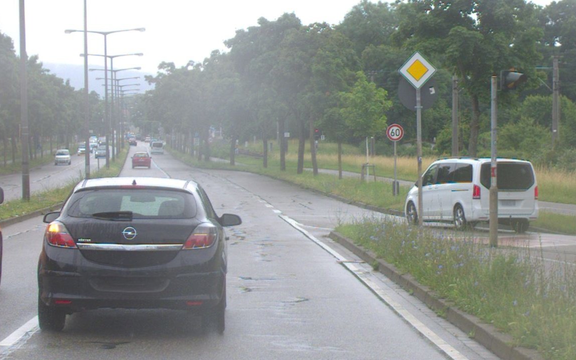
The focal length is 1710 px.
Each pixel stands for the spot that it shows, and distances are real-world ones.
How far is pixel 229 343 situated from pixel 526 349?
2638mm

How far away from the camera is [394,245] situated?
91.7ft

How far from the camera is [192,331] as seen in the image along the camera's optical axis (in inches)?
635

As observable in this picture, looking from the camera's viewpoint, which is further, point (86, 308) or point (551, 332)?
point (86, 308)

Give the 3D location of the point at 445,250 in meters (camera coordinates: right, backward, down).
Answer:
(2.01, -21.82, 0.89)

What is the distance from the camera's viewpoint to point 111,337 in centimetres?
1486

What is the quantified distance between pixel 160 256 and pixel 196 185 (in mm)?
685

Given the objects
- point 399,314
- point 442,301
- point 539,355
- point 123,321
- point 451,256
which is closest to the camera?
point 539,355

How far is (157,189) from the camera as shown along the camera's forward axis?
1491cm

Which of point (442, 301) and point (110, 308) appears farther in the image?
point (442, 301)

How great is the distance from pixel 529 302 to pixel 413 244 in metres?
9.41

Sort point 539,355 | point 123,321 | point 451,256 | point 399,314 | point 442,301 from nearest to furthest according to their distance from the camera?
1. point 539,355
2. point 123,321
3. point 399,314
4. point 442,301
5. point 451,256

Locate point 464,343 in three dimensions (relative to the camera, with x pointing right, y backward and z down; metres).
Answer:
(1.58, -15.34, 1.45)

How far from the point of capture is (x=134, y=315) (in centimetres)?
1443

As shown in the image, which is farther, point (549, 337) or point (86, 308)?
point (86, 308)

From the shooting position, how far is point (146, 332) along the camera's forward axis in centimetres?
1454

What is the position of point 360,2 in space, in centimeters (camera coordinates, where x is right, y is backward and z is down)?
(108, -2551, -262)

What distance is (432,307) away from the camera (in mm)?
19182

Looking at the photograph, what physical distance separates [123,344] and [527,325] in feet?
11.2

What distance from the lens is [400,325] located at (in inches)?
670

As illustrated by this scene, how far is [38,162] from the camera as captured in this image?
53619mm

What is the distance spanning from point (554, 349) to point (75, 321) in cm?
403

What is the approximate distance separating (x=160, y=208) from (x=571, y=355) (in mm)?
3821
